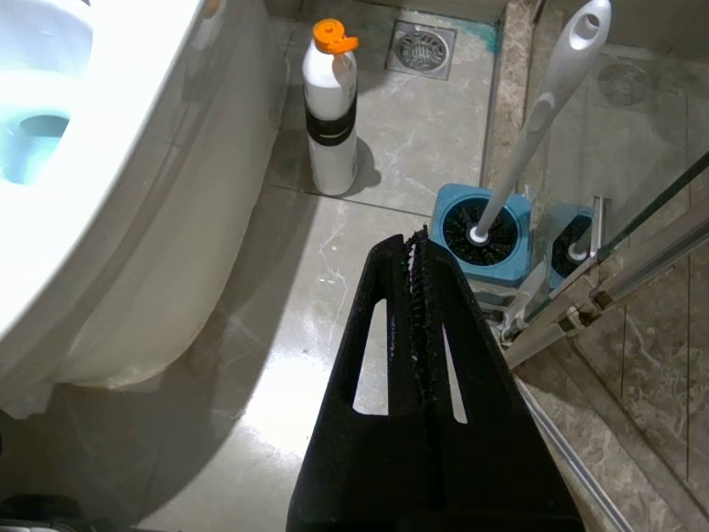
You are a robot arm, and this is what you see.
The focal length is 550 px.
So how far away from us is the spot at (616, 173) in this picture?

14.8 in

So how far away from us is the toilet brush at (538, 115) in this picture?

15.2 in

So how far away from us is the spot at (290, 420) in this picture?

25.8 in

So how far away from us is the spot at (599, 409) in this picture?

25.8 in

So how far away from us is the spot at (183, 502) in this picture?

24.3 in

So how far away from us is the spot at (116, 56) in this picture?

13.8 in

